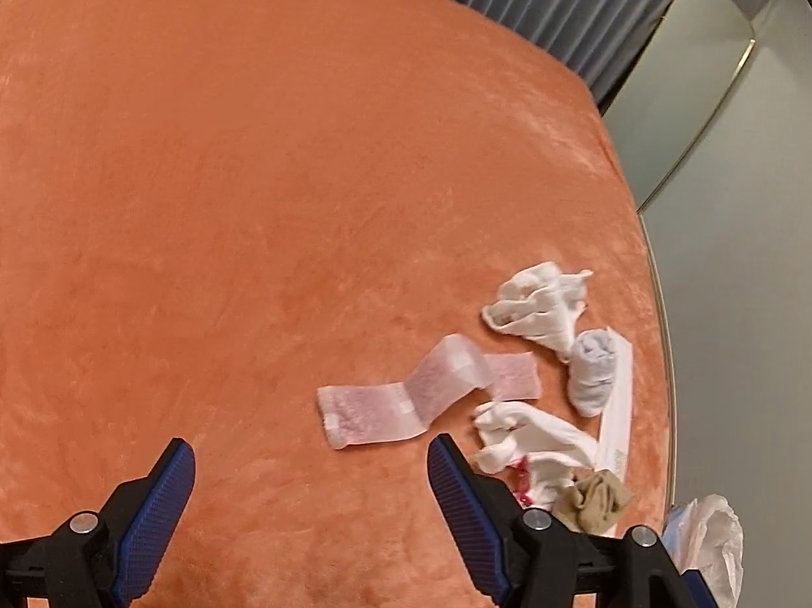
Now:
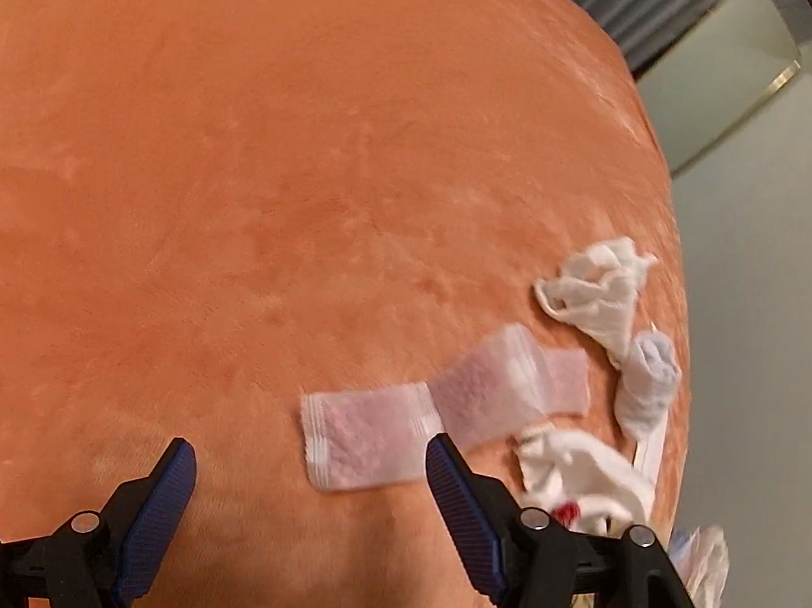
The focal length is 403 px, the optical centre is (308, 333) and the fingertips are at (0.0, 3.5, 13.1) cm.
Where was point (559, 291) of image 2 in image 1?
[498, 311]
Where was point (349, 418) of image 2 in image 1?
[349, 400]
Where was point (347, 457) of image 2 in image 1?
[350, 424]
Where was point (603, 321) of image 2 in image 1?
[540, 328]
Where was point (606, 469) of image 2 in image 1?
[549, 429]
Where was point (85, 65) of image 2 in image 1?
[149, 187]
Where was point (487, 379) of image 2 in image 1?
[436, 370]
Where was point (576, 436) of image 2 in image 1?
[516, 404]
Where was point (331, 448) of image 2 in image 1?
[339, 420]
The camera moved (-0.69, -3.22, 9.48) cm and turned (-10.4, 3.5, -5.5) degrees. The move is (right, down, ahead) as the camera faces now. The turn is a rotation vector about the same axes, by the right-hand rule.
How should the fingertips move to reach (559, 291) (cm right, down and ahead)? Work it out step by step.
Match in image 1: (498, 311)
Lens distortion: too large to triangulate
Depth ≈ 19.1 cm
Right of the camera ≈ 13.9 cm
Down from the camera ≈ -2.3 cm
Offset = (right, down, depth) − fingertips = (13.9, -2.3, 19.1) − (0.0, 3.5, 13.1) = (13.9, -5.8, 6.0) cm
Between the fingers? no
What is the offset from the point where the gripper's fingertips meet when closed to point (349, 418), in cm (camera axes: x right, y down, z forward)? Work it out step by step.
Match in image 1: (349, 400)
Lens distortion: small
Without the rotation = (349, 400) rotated by (10.4, -3.5, 5.5) degrees = (321, 329)
Disparity in y = 329 − 418 = -89 px
Pixels from centre = 329 − 333 = -4 px
Depth = (focal length × move down − pixels from centre × move ahead) / disparity = (403 × (-3.22) − (-4) × 9.48) / (-89) = (-1297.66 − (-37.92)) / (-89) = -1259.74 / (-89) = 14.2 cm
Right of the camera = (x − centre x) × depth / focal length = (349 − 308) × 14.2 / 403 = 1.4 cm
Down from the camera = (y − centre y) × depth / focal length = (418 − 333) × 14.2 / 403 = 3.0 cm
Offset = (right, down, depth) − fingertips = (1.4, 3.0, 14.2) − (0.0, 3.5, 13.1) = (1.4, -0.5, 1.1) cm
Between the fingers? maybe
